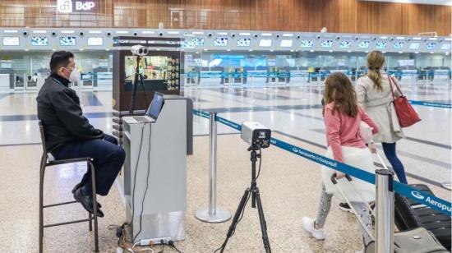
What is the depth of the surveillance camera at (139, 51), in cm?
379.3
